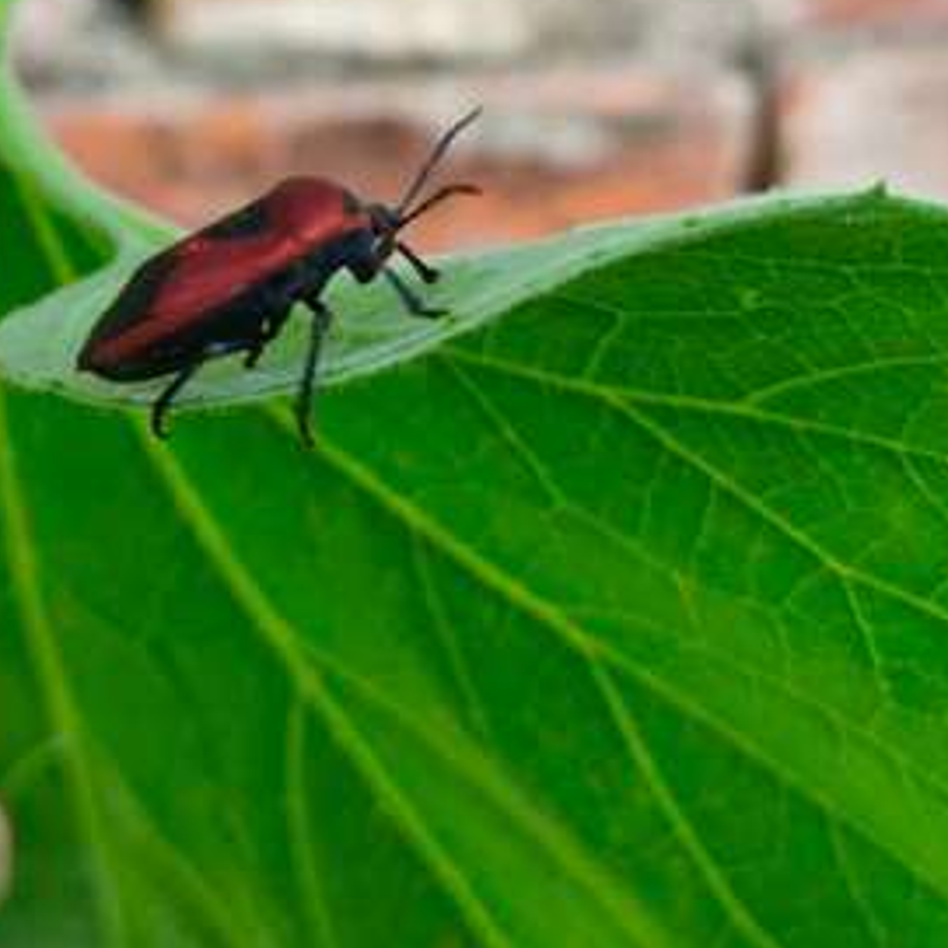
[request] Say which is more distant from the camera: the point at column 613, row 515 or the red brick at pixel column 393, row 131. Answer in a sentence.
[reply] Between the point at column 613, row 515 and the red brick at pixel column 393, row 131, the object deeper in the scene is the red brick at pixel column 393, row 131.
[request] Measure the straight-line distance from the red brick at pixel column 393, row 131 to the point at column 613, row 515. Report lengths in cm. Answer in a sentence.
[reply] The direct distance between the red brick at pixel column 393, row 131 and the point at column 613, row 515 works out to 48.8 cm.
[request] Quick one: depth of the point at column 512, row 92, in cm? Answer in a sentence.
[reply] The camera depth at the point at column 512, row 92 is 133.5 cm.
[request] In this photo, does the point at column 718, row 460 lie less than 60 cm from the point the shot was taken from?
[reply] nope
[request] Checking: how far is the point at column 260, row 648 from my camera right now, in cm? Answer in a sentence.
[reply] The range from the camera to the point at column 260, row 648 is 92.8 cm.
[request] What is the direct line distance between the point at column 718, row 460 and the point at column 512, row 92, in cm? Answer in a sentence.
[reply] The direct distance between the point at column 718, row 460 and the point at column 512, row 92 works out to 52.2 cm.
